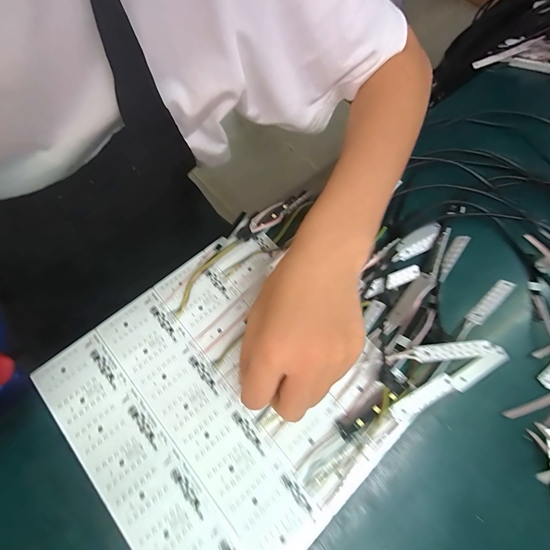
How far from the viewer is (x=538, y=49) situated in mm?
392

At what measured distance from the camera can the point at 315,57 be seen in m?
0.22

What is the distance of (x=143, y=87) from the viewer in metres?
0.18

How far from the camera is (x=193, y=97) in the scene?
0.20 meters

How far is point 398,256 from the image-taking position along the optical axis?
0.943ft

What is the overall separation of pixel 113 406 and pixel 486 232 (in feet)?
1.25

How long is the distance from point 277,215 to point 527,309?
249 mm

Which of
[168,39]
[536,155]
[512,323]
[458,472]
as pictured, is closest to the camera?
[168,39]

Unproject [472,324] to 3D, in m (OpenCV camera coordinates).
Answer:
(0.178, 0.045, 0.268)

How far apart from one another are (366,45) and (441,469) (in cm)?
32.7

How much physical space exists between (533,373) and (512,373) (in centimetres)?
1.8

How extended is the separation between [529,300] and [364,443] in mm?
206

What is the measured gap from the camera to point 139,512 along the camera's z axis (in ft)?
0.69

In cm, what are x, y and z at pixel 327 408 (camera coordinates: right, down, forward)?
(4.3, 10.8, 24.1)

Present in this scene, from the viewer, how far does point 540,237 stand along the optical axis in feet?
0.99

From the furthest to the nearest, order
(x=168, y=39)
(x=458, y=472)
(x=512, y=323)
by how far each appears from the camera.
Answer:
(x=512, y=323)
(x=458, y=472)
(x=168, y=39)

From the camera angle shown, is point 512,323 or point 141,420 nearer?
point 141,420

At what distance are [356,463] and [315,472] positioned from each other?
0.03m

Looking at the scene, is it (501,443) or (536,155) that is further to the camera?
(536,155)

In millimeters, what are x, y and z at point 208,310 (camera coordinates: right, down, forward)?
(-59, 32, 267)

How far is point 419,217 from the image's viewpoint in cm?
30.5

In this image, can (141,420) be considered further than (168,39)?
Yes

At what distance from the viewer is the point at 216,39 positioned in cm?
17.5
